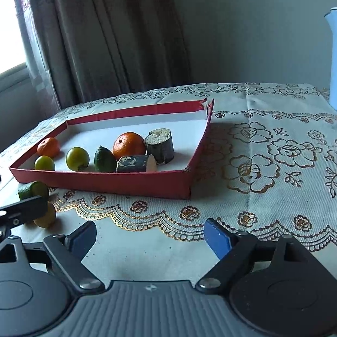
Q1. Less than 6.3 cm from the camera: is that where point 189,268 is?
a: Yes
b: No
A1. b

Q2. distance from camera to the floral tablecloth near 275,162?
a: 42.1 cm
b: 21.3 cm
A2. b

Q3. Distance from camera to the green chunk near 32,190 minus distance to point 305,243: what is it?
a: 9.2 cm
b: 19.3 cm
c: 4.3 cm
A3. a

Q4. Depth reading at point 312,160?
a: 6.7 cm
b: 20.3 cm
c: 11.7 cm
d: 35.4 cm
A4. b

